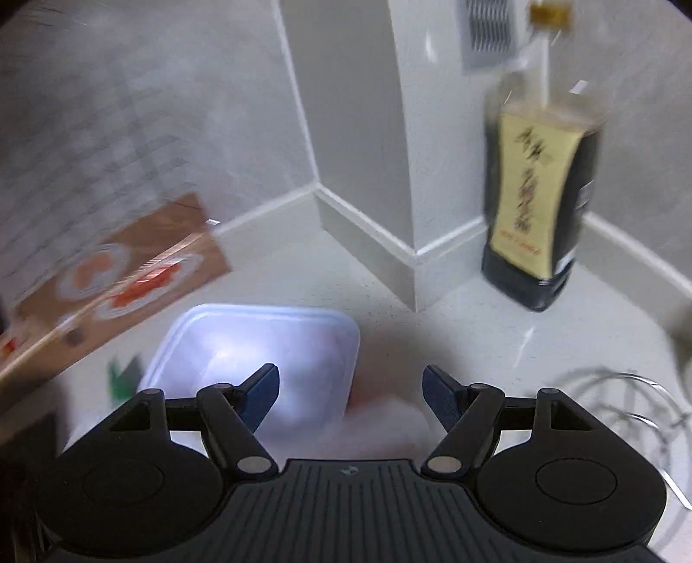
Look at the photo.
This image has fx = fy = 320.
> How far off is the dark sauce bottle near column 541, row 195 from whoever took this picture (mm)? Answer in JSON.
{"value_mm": 205}
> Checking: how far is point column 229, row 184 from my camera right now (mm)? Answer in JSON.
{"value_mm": 351}
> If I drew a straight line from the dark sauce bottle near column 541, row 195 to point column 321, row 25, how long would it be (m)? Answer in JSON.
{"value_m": 0.23}
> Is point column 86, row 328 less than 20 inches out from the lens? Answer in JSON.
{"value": true}
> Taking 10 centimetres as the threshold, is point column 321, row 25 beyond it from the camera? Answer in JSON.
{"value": true}
